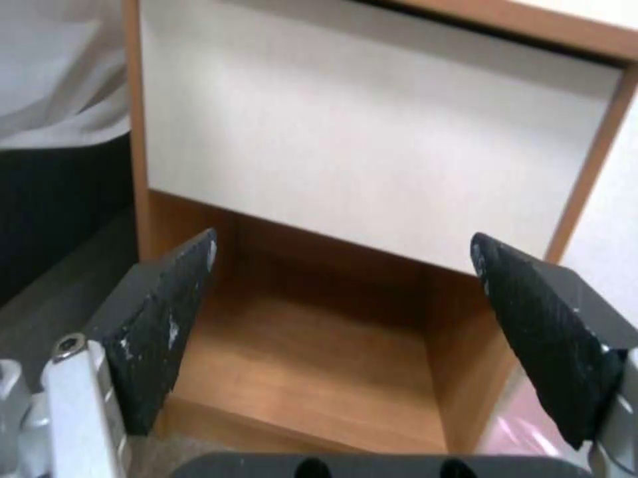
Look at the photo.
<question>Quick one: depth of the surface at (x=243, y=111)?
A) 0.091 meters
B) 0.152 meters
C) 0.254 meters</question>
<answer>C)</answer>
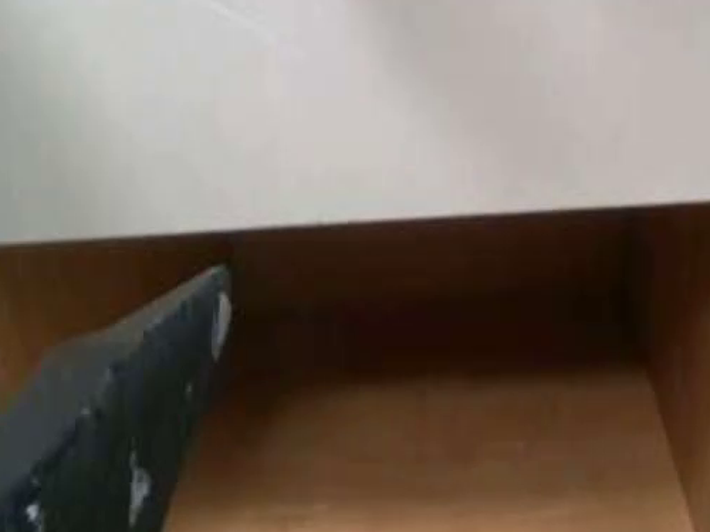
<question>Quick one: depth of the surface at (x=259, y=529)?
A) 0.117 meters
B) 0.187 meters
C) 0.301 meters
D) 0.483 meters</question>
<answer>D)</answer>
